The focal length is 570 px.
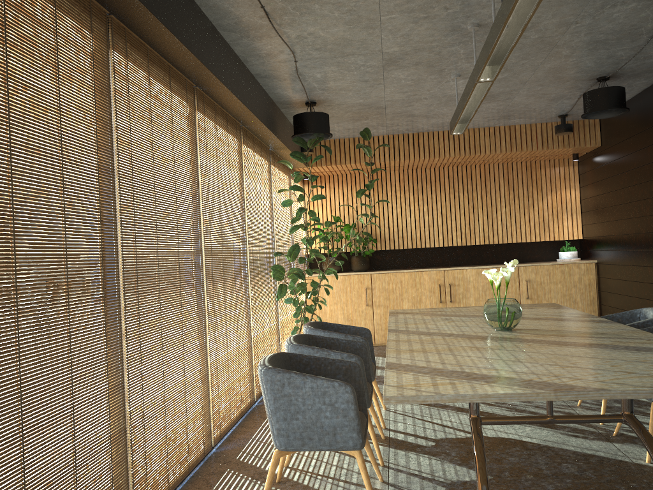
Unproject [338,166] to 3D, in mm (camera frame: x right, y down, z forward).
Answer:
(197, -1306, 9455)

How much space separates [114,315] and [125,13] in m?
1.77

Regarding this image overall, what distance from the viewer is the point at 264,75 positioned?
5898 mm

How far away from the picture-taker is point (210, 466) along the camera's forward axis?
14.4ft

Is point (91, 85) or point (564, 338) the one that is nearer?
point (91, 85)

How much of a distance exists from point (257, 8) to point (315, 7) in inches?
17.5

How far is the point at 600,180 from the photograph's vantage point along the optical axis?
8.93 metres

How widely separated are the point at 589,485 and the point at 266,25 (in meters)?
4.13

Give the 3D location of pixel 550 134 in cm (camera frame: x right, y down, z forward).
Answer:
(351, -174, 889)

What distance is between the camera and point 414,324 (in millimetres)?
5042

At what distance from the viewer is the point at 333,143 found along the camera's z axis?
9290 millimetres

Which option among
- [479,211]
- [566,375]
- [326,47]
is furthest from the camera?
[479,211]

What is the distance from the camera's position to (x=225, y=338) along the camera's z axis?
5226 mm

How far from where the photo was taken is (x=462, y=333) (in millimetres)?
4356

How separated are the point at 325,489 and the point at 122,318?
1783 mm

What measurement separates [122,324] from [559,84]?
584 cm

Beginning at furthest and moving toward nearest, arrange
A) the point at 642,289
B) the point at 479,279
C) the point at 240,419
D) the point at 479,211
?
the point at 479,211, the point at 479,279, the point at 642,289, the point at 240,419

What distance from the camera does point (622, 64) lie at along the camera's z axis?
244 inches

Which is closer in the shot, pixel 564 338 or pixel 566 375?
pixel 566 375

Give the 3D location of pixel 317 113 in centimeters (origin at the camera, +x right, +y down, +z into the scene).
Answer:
(-11, -159, 684)

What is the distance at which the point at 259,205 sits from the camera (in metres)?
6.85

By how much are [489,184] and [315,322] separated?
5694 mm

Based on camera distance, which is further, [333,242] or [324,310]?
[333,242]
